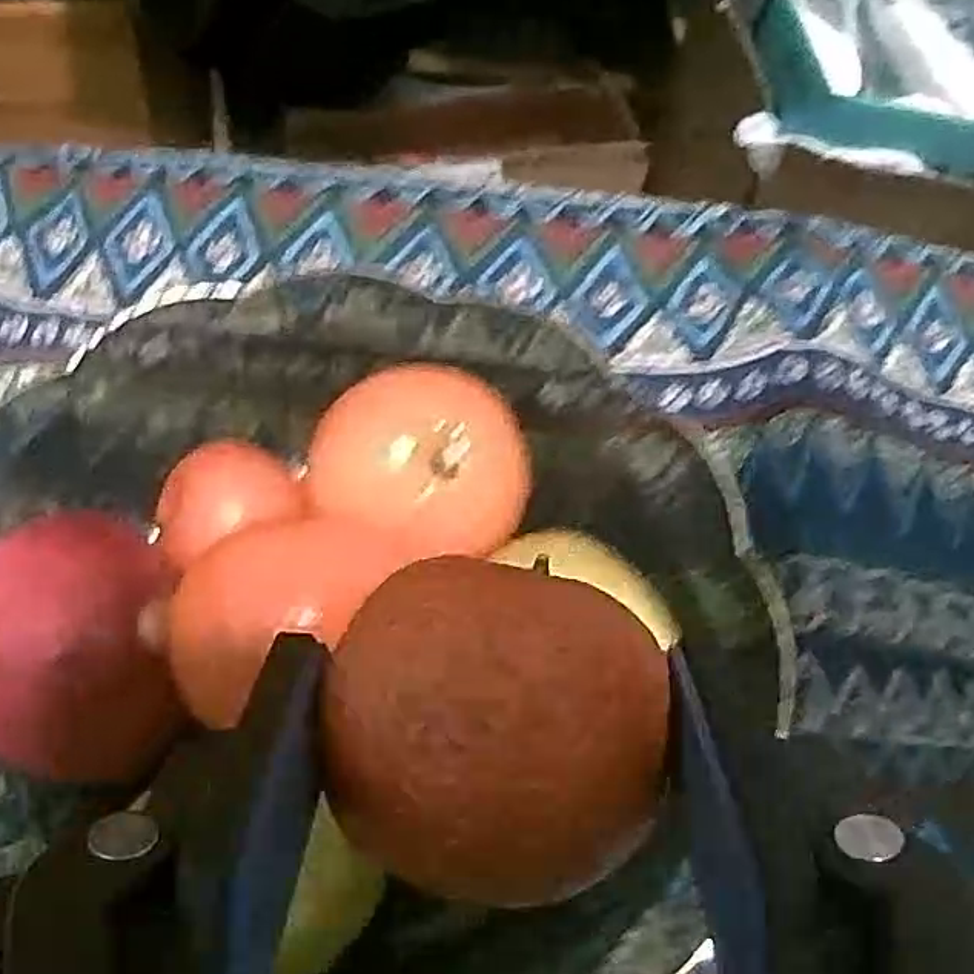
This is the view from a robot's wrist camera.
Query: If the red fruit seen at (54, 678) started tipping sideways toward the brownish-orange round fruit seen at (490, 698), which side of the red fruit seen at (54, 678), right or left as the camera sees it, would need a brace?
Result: right
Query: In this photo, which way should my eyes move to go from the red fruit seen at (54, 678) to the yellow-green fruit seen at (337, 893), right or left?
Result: right
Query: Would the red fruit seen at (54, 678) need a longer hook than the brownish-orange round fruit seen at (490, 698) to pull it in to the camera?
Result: yes
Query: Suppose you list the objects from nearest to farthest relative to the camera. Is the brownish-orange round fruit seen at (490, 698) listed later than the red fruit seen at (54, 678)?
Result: no
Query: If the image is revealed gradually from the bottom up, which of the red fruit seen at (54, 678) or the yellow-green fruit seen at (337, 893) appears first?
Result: the yellow-green fruit
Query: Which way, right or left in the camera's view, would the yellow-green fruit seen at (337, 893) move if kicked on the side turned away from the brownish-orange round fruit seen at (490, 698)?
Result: right
